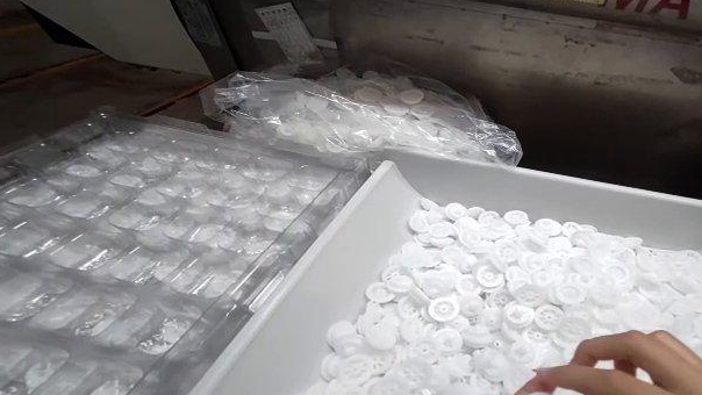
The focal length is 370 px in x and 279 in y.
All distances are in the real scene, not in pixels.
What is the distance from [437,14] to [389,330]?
1.483 feet

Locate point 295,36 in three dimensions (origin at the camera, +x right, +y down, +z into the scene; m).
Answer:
(-0.065, -0.277, 0.524)

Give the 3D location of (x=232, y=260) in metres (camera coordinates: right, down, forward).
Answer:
(-0.092, 0.070, 0.370)

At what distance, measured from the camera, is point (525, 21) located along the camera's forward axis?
15.06 inches

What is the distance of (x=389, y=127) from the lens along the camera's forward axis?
40.9 centimetres

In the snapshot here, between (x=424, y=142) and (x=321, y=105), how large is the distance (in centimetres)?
13.7

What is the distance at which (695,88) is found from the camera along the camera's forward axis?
13.91 inches

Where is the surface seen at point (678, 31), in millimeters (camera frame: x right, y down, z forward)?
(353, -249, 317)

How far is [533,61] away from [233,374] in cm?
50.0

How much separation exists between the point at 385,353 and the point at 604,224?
29.2 cm

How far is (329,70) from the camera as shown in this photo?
0.534 m

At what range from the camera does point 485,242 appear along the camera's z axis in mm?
391

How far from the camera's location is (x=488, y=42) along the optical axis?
426mm

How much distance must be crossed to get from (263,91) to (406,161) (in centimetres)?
18.3

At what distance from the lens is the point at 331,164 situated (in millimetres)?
452

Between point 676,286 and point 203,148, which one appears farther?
point 203,148

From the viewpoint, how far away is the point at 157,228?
409 millimetres

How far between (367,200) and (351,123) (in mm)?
127

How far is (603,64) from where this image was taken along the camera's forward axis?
0.380 meters
